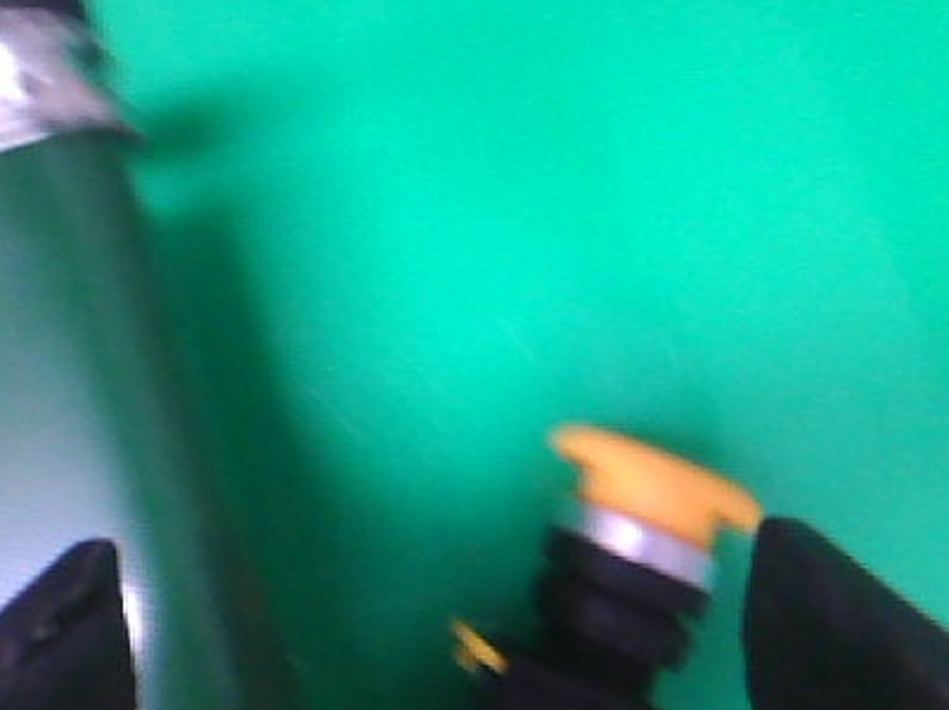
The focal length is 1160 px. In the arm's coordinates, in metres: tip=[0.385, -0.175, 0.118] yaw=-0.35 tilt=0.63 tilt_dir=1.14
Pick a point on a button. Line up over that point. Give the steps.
Button: at (609, 661)
Spot straight below the gripper: (428, 621)
Gap right in the image: about 0.028 m
Gap up in the image: about -0.007 m
Image right, in the arm's axes = (cos(yaw), sin(yaw)) = (cos(-0.35), sin(-0.35)) = (0.939, -0.343)
Image up, in the arm's axes = (-sin(yaw), cos(yaw)) = (0.343, 0.939)
Move = gap right * image right + gap up * image up = 0.028 * (0.939, -0.343) + (-0.007) * (0.343, 0.939) = (0.024, -0.016) m
Target = tip + move = (0.385, -0.175) + (0.024, -0.016) = (0.409, -0.191) m
Length of the move = sqrt(0.024^2 + (-0.016)^2) = 0.029 m
Already lined up (within 0.02 m)? 0.029 >= 0.02, so no
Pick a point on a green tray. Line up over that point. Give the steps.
Green tray: at (628, 117)
Spot straight below the gripper: (428, 621)
Gap right in the image: about 0.043 m
Gap up in the image: about 0.100 m
Image right, in the arm's axes = (cos(yaw), sin(yaw)) = (cos(-0.35), sin(-0.35)) = (0.939, -0.343)
Image up, in the arm's axes = (-sin(yaw), cos(yaw)) = (0.343, 0.939)
Move = gap right * image right + gap up * image up = 0.043 * (0.939, -0.343) + 0.100 * (0.343, 0.939) = (0.075, 0.079) m
Target = tip + move = (0.385, -0.175) + (0.075, 0.079) = (0.460, -0.096) m
Length of the move = sqrt(0.075^2 + 0.079^2) = 0.109 m
Already lined up (within 0.02 m)? 0.109 >= 0.02, so no
